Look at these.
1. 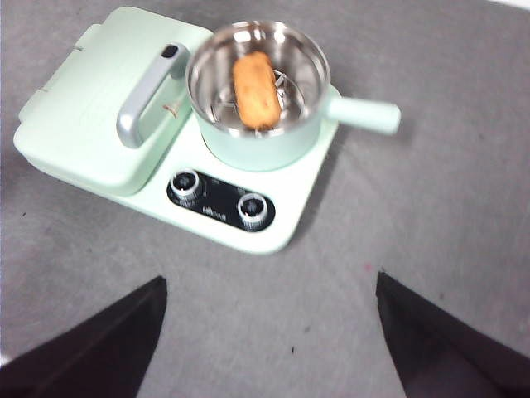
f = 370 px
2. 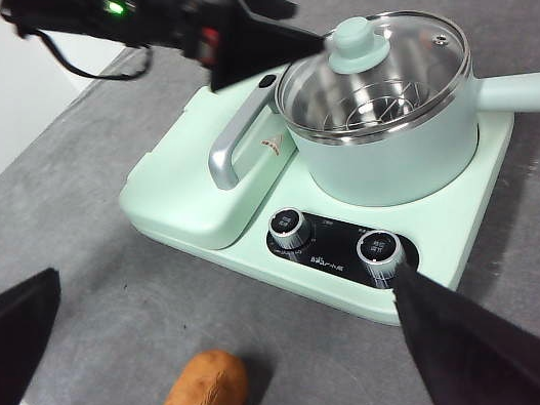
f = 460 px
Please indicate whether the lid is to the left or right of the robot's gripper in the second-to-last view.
left
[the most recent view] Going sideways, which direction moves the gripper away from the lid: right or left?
left
